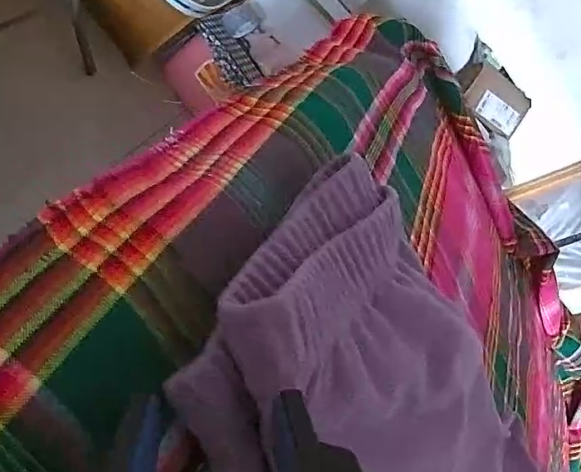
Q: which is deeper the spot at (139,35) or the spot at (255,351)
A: the spot at (139,35)
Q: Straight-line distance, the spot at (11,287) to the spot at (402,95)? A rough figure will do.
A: around 38 centimeters
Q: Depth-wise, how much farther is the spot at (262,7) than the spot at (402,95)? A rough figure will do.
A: around 86 centimeters
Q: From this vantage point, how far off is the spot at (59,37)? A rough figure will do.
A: around 105 centimeters
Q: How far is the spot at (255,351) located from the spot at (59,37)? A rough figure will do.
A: around 117 centimeters
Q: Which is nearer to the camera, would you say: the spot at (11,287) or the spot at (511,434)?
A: the spot at (11,287)
